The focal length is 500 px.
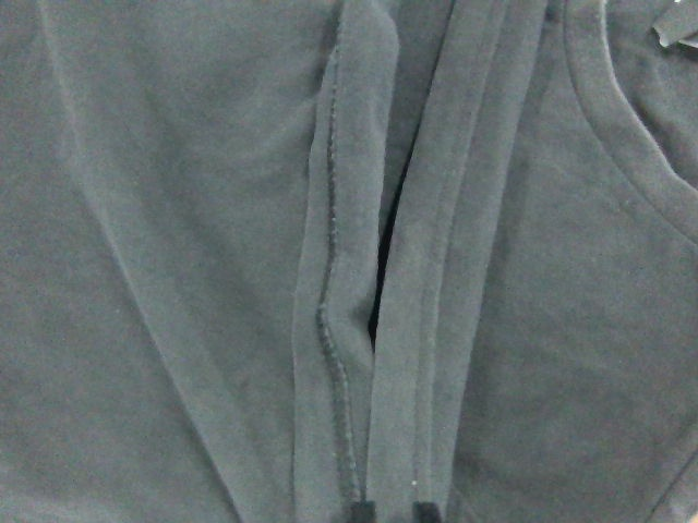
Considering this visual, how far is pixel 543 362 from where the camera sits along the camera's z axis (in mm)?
182

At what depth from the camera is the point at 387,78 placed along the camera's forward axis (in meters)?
0.191

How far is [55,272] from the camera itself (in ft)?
0.645

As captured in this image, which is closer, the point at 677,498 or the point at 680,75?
the point at 677,498

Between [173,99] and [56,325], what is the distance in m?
0.101

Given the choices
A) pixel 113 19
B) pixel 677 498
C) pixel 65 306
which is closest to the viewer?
pixel 677 498

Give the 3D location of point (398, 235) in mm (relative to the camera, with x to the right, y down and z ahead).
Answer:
(18, -9, 187)

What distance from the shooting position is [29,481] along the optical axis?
17.8cm

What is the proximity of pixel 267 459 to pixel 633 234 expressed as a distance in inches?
6.16

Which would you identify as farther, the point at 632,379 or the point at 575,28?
the point at 575,28

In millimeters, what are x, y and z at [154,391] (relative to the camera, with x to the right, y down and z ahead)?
(-72, 48, 184)

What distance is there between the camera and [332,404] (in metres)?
0.176

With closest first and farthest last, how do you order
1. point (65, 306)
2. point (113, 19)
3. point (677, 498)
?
1. point (677, 498)
2. point (65, 306)
3. point (113, 19)

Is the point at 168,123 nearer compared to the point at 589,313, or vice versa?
the point at 589,313

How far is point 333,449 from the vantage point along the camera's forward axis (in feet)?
0.564

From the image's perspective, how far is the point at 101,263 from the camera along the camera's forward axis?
7.73 inches

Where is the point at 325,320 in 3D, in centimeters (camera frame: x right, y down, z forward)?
(-0.9, 2.2, 18.3)

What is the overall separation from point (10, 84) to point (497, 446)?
24.6 centimetres

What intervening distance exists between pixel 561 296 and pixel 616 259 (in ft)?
0.083

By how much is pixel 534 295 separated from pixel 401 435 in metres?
0.071

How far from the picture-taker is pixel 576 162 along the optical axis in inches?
7.65

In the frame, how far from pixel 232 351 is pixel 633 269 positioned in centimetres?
15.1

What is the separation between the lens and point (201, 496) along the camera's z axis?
0.175m
